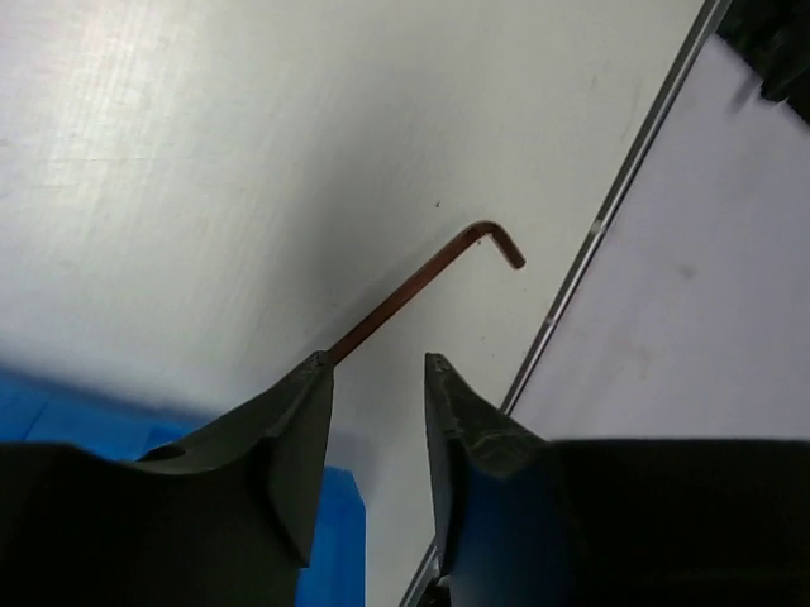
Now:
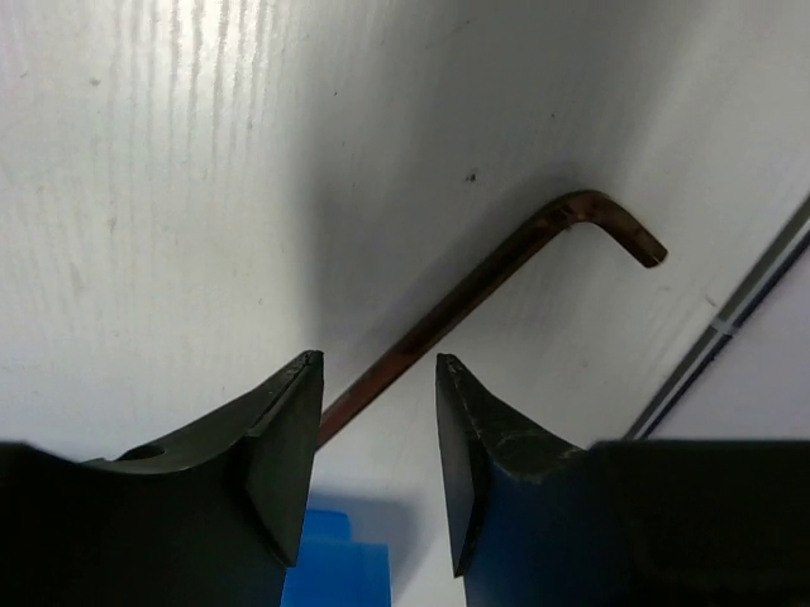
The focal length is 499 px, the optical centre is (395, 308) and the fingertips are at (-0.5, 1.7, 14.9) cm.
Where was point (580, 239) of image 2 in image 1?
[483, 249]
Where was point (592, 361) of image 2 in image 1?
[487, 336]
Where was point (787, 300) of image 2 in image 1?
[580, 307]
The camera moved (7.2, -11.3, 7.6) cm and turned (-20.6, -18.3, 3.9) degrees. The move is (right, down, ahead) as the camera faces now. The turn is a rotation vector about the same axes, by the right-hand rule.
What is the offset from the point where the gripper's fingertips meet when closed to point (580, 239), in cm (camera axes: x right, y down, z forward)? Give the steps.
Same point in image 1: (483, 249)
Lens distortion: small
Without the rotation = (483, 249) rotated by (20.6, 18.3, -3.9) degrees = (678, 12)
Disparity in y = 12 - 239 = -227 px
Pixels from centre = 12 - 308 = -296 px
Depth = (focal length × move down - pixels from centre × move ahead) / disparity = (499 × (-11.3) - (-296) × 7.6) / (-227) = (-5638.7 - (-2249.6)) / (-227) = -3389.1 / (-227) = 14.9 cm
Right of the camera = (x - centre x) × depth / focal length = (580 - 395) × 14.9 / 499 = 5.5 cm
Down from the camera = (y - centre y) × depth / focal length = (239 - 308) × 14.9 / 499 = -2.1 cm
From the fingertips = (right, down, depth) - fingertips = (5.5, -2.1, 14.9) - (-0.5, 1.7, 14.9) = (6.0, -3.8, 0.0) cm
Between the fingers? no
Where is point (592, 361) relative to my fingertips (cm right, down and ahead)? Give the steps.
Same point in image 1: (487, 336)
Lens distortion: small
Without the rotation = (487, 336) rotated by (20.6, 18.3, -3.9) degrees = (676, 128)
Disparity in y = 128 - 361 = -233 px
Pixels from centre = 128 - 308 = -180 px
Depth = (focal length × move down - pixels from centre × move ahead) / disparity = (499 × (-11.3) - (-180) × 7.6) / (-233) = (-5638.7 - (-1368)) / (-233) = -4270.7 / (-233) = 18.3 cm
Right of the camera = (x - centre x) × depth / focal length = (592 - 395) × 18.3 / 499 = 7.2 cm
Down from the camera = (y - centre y) × depth / focal length = (361 - 308) × 18.3 / 499 = 1.9 cm
From the fingertips = (right, down, depth) - fingertips = (7.2, 1.9, 18.3) - (-0.5, 1.7, 14.9) = (7.7, 0.2, 3.4) cm
Between the fingers? no
